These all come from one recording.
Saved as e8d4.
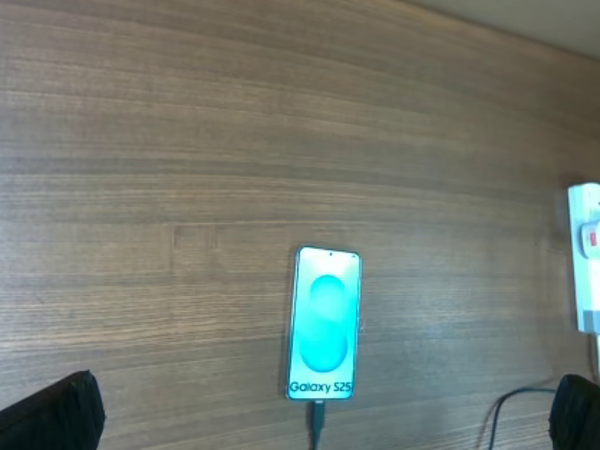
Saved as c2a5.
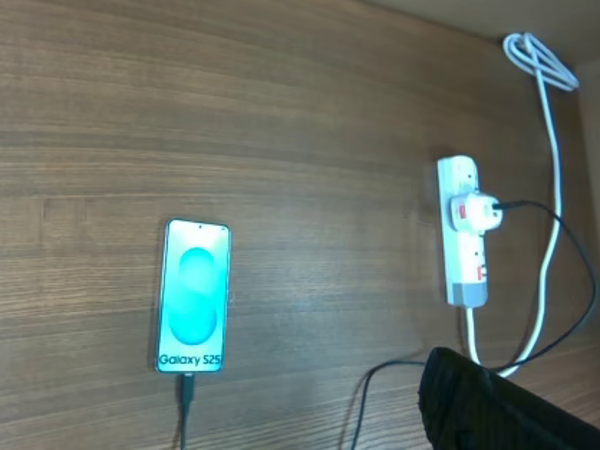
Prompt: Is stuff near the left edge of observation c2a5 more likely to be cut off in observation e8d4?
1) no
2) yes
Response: 1

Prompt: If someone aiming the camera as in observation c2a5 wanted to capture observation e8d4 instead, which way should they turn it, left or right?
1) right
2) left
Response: 2

